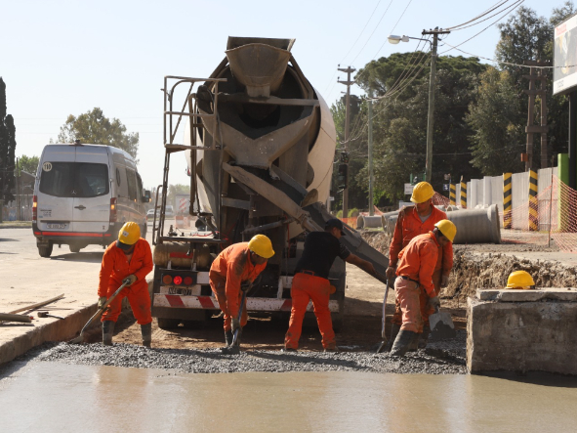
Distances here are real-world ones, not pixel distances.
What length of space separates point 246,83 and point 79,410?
16.3 feet

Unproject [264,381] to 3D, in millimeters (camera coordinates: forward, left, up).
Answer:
(6587, 197, -1330)

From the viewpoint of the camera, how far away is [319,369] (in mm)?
7139

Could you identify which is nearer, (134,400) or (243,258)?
(134,400)

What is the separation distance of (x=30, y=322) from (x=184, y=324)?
257cm

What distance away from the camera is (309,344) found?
31.0ft

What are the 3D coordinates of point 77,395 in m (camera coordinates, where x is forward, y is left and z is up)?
(5.94, 1.53, -1.30)

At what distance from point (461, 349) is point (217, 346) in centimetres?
266

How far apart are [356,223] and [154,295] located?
101 feet

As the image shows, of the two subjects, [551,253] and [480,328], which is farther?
[551,253]

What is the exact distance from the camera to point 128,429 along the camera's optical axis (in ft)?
16.4

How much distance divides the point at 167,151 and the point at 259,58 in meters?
1.55

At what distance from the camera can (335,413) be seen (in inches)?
216

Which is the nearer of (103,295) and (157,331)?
(103,295)

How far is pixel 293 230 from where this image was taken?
10.1m

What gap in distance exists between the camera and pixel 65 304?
34.0 ft

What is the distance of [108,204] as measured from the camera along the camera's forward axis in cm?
2027

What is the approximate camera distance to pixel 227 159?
9.56 m

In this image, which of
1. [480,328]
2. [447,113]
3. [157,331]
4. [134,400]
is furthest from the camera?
[447,113]

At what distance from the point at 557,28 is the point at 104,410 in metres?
24.4

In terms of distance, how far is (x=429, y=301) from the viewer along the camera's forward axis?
26.4 ft

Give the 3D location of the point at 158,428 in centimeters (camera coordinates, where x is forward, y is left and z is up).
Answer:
(503, 80, -130)

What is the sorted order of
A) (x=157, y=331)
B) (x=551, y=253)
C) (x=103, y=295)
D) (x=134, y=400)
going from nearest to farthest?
(x=134, y=400), (x=103, y=295), (x=157, y=331), (x=551, y=253)
